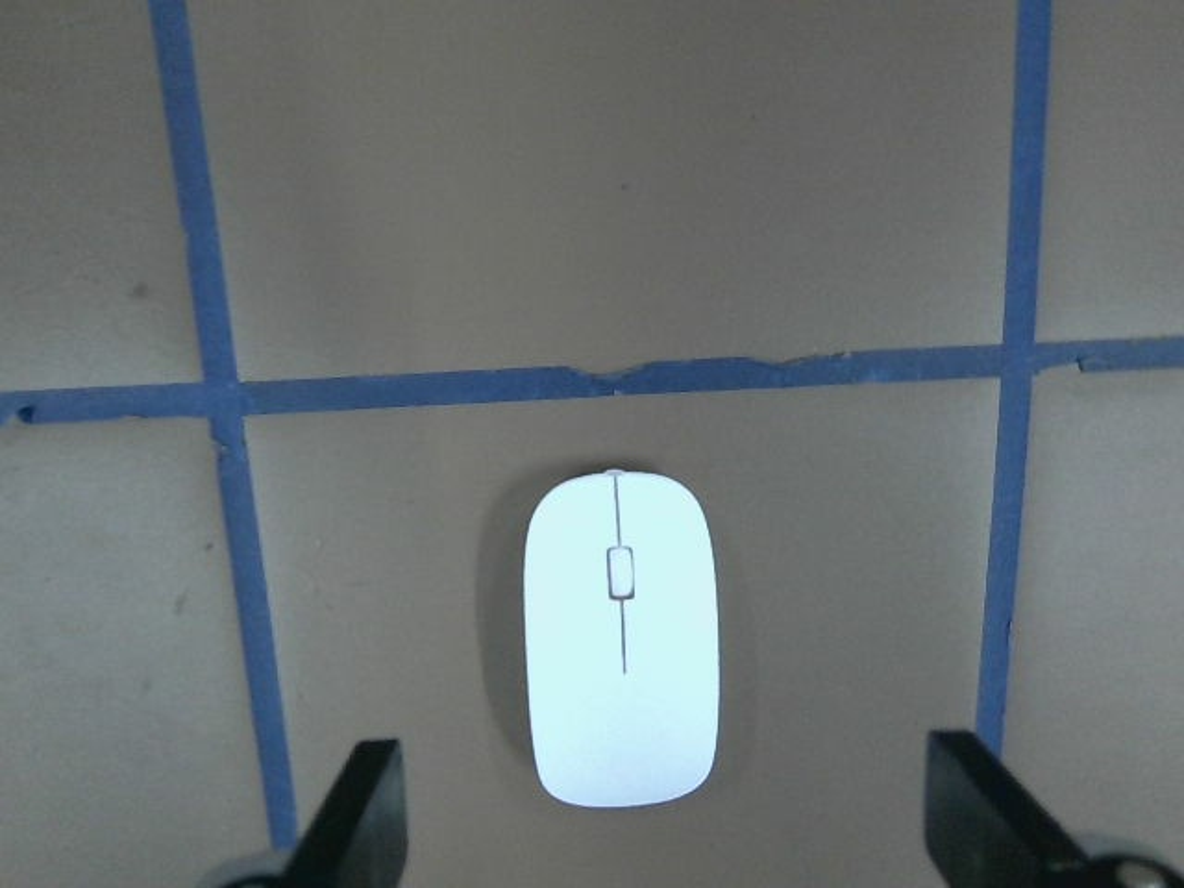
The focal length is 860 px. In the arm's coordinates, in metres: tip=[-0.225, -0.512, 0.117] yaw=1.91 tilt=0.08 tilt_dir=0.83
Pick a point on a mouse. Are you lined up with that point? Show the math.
Mouse: at (618, 565)
Spot straight below the gripper: (625, 588)
Offset right in the image ≈ -0.002 m
Offset up in the image ≈ 0.007 m
Image right, in the arm's axes = (cos(yaw), sin(yaw)) = (cos(1.91), sin(1.91)) = (-0.333, 0.943)
Image up, in the arm's axes = (-sin(yaw), cos(yaw)) = (-0.943, -0.333)
Move = offset right × image right + offset up × image up = -0.002 × (-0.333, 0.943) + 0.007 × (-0.943, -0.333) = (-0.006, -0.004) m
Target = tip + move = (-0.225, -0.512) + (-0.006, -0.004) = (-0.231, -0.516) m
Length of the move = √((-0.006)² + (-0.004)²) = 0.007 m
Lined up (within 0.02 m)? 0.007 < 0.02, so yes
